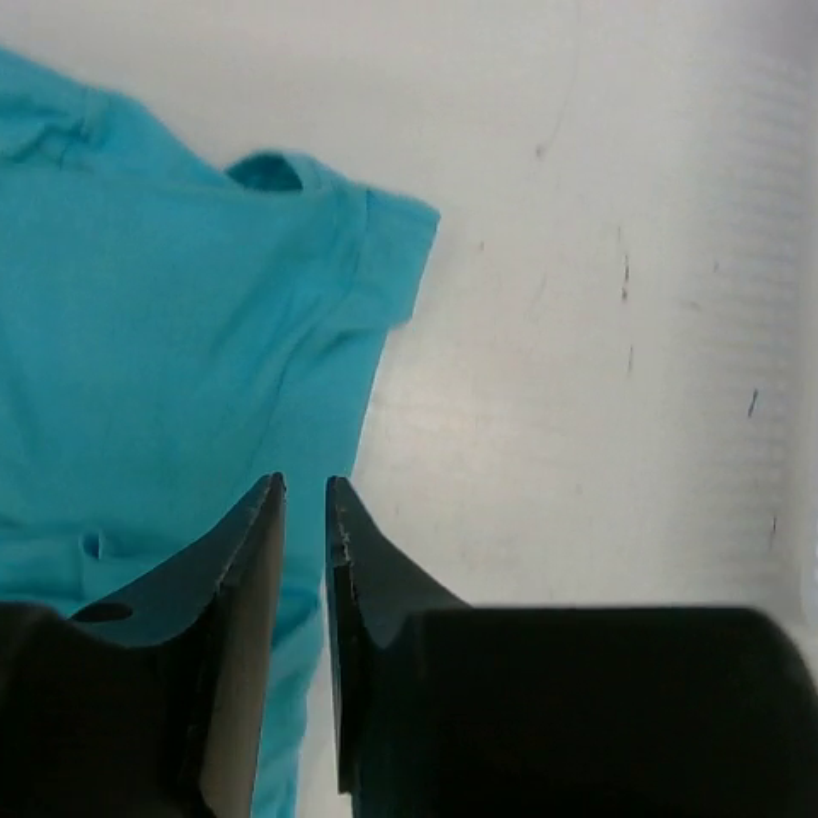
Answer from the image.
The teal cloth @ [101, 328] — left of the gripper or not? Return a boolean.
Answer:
True
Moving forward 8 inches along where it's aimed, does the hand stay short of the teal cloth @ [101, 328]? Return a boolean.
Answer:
False
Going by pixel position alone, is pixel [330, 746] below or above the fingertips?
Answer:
Below
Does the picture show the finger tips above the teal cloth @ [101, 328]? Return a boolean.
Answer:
False
